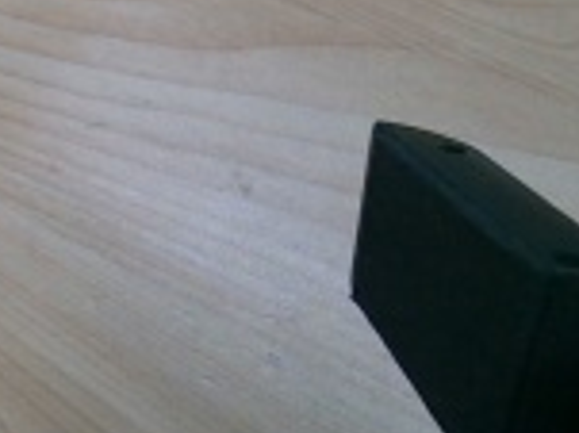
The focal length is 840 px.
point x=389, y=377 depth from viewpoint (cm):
17.8
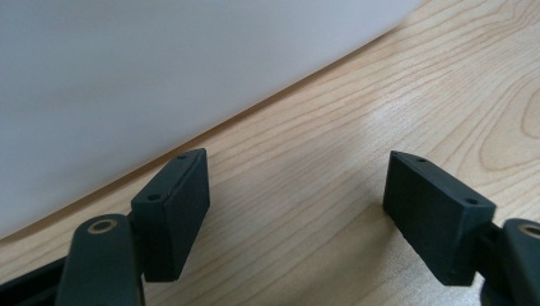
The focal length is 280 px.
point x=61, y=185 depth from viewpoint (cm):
9.4
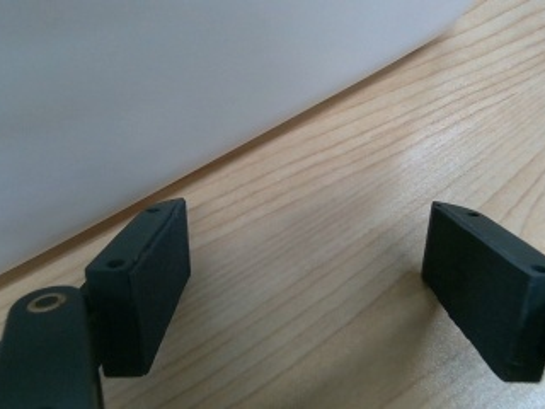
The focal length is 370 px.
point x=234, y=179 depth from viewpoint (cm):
12.2
